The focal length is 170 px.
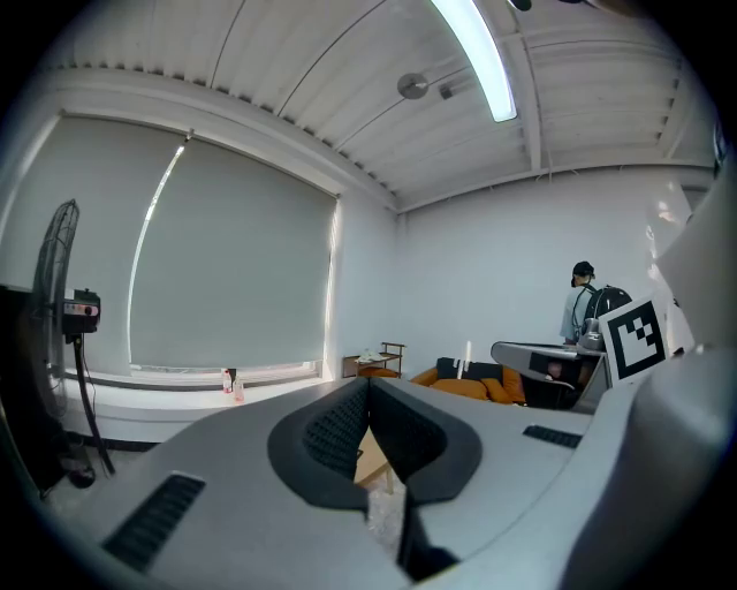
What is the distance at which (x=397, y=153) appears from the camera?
1.998 m

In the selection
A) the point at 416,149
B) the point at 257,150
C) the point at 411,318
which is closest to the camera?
the point at 257,150

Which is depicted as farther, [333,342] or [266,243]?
[333,342]

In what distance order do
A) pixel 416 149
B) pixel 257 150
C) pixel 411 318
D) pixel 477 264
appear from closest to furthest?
pixel 257 150 < pixel 416 149 < pixel 477 264 < pixel 411 318

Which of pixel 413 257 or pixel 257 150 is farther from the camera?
pixel 413 257

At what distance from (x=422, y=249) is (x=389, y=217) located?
2.731 ft

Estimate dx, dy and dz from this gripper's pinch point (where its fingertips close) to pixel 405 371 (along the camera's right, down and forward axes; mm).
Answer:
(546, 1248, 2543)

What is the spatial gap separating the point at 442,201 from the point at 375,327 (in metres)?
2.412

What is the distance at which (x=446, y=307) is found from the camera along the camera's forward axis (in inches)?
96.71

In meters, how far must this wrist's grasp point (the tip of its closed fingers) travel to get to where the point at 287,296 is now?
1.954

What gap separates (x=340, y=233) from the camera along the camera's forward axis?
2.239 metres

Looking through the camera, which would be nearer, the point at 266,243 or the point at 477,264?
the point at 266,243

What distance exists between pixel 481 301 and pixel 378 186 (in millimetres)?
2379

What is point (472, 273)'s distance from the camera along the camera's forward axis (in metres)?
2.279

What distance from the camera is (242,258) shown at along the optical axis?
1482mm

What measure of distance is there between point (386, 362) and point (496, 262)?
218.6 centimetres

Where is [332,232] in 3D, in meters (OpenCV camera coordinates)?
(-0.547, -0.823, 2.316)

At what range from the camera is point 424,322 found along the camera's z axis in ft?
8.621

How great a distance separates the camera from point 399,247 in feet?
10.180

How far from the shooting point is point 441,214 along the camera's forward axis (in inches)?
105.91

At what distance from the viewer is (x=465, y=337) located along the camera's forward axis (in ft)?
7.274

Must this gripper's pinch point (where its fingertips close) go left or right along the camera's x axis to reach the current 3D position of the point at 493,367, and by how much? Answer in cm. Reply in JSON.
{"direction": "right", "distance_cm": 151.3}

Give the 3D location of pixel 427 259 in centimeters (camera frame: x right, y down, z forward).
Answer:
(91.4, -51.7, 274.6)

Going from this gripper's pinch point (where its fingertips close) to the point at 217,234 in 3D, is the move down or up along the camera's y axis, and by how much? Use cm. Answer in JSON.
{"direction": "up", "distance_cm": 59.6}

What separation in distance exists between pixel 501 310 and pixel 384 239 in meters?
2.052

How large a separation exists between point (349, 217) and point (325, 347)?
5.774 feet

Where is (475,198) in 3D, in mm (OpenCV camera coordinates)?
(1635, -1471, 2340)
